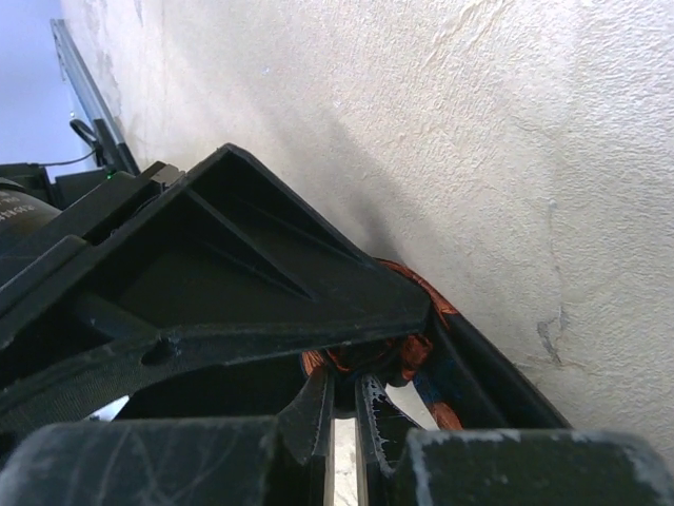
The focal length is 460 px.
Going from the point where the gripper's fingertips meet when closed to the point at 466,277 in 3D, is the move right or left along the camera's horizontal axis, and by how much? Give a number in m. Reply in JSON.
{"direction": "right", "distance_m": 0.035}

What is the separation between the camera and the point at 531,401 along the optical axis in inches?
4.49

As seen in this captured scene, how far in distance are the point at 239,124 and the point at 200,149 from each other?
73 millimetres

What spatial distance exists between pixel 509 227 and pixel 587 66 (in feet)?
0.134

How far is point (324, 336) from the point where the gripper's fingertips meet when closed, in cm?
2.6

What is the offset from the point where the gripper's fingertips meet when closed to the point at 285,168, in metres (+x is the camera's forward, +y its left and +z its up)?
(0.062, 0.026, 0.076)

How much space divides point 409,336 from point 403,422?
51 mm

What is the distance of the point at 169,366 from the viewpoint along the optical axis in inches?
4.25

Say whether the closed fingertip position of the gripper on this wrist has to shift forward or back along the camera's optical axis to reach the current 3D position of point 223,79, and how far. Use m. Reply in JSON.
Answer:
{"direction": "forward", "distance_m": 0.094}

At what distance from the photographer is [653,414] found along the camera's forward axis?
0.096 meters

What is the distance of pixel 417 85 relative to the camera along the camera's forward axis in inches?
5.06

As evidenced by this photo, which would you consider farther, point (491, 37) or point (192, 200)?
point (192, 200)

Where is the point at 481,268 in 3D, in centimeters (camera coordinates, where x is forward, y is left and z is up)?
(12.7, -4.1, -0.4)

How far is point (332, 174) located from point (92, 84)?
1.731ft

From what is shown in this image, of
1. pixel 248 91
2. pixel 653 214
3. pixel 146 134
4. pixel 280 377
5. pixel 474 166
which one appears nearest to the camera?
pixel 653 214

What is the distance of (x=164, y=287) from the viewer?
12.0 centimetres

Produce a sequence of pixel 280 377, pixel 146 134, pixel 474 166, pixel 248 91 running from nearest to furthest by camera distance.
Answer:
pixel 474 166, pixel 280 377, pixel 248 91, pixel 146 134

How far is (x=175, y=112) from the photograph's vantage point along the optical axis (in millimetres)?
323

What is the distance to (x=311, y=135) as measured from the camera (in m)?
0.183

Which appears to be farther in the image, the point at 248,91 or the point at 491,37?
the point at 248,91

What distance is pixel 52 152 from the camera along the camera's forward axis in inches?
30.42

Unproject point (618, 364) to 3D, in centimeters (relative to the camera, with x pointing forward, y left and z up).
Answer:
(10.0, -6.4, -2.5)

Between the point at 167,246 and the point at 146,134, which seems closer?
the point at 167,246

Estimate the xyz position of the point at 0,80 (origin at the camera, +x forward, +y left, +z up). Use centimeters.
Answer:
(65.6, 47.2, 24.1)

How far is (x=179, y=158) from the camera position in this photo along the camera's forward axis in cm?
34.5

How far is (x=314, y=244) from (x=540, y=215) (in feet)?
0.216

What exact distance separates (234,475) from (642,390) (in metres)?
0.099
